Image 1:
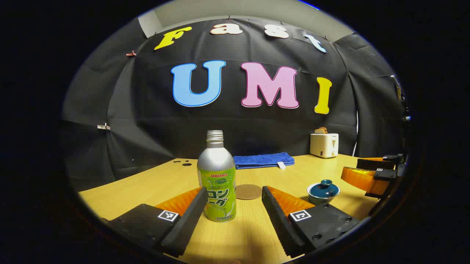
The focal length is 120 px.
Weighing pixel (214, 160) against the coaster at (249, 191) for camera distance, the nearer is pixel (214, 160).
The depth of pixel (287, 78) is 61.3 cm.
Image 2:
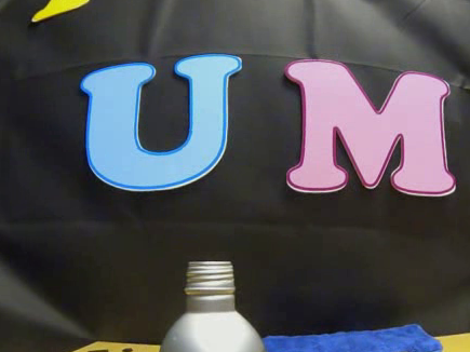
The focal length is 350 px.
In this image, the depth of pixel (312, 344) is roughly 54.7 cm.
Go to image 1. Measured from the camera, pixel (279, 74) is 60.9 cm away.
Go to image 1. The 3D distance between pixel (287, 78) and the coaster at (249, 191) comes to 72.8 cm.
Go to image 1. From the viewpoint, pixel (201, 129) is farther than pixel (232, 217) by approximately 47.2 cm.
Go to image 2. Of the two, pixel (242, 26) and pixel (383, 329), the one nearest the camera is pixel (383, 329).
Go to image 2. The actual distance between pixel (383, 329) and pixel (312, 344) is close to 17.9 cm.
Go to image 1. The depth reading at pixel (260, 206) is 23.5 cm.
